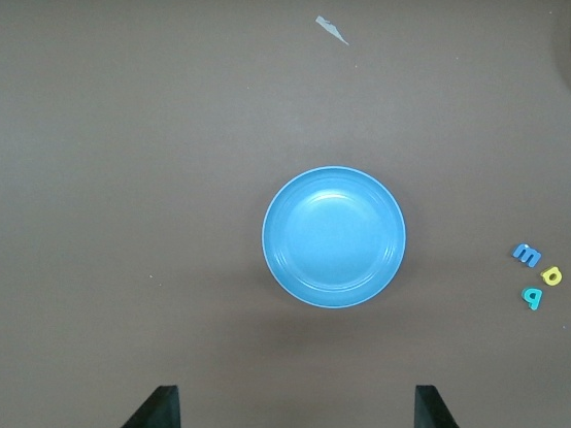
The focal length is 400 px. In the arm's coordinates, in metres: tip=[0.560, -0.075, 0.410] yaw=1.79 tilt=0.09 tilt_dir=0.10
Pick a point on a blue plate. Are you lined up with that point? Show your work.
Blue plate: at (333, 239)
Spot straight below the gripper: (319, 237)
Gap right in the image ~ 0.020 m
Gap up in the image ~ -0.003 m
Image right, in the arm's axes = (cos(yaw), sin(yaw)) = (cos(1.79), sin(1.79)) = (-0.217, 0.976)
Image up, in the arm's axes = (-sin(yaw), cos(yaw)) = (-0.976, -0.217)
Move = gap right * image right + gap up * image up = 0.020 * (-0.217, 0.976) + (-0.003) * (-0.976, -0.217) = (-0.001, 0.020) m
New position = tip + move = (0.560, -0.075) + (-0.001, 0.020) = (0.559, -0.055) m
Length of the move = sqrt((-0.001)**2 + 0.020**2) = 0.02002 m
Lined up (within 0.02 m)? 0.02002 >= 0.02, so no
